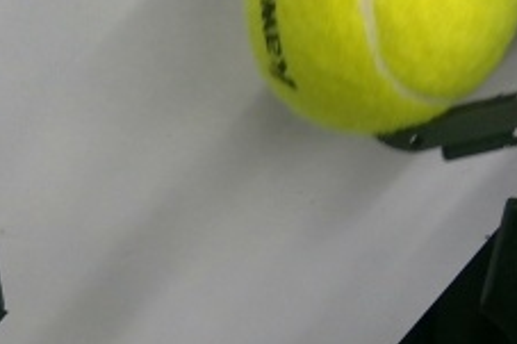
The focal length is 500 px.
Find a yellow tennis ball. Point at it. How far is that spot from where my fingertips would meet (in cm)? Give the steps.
Where the fingertips would meet: at (243, 222), depth: about 10.8 cm
Yellow tennis ball: at (379, 44), depth: about 11.0 cm
Forward = object depth - fingertip depth = 11.0 - 10.8 = 0.2 cm
Right of the fingertips: about 3.0 cm
Down from the fingertips: about -4.0 cm
Straight-line distance = sqrt(forward^2 + right^2 + down^2) = sqrt(0.2^2 + 3.0^2 + (-4.0)^2) = 5.0 cm
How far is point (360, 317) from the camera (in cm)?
21.3
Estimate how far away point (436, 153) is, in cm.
20.4
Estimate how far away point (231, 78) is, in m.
0.19
